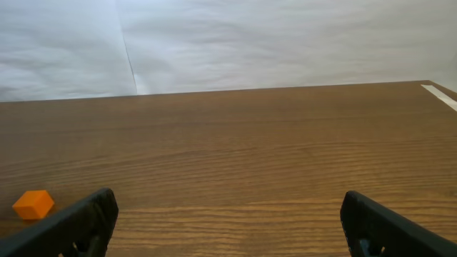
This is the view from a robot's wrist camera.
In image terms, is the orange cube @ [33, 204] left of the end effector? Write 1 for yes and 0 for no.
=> 1
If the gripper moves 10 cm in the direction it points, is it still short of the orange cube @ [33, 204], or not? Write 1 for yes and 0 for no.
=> 1
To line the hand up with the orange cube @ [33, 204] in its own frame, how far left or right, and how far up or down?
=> left: 25.3 cm; down: 15.1 cm
